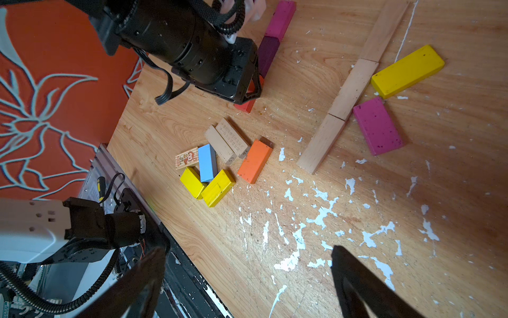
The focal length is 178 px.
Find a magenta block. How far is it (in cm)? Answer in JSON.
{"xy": [377, 125], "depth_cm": 20.8}
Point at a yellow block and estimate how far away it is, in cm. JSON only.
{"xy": [408, 71], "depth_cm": 20.4}
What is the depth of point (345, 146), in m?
0.23
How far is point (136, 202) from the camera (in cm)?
40.3
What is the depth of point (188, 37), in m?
0.17
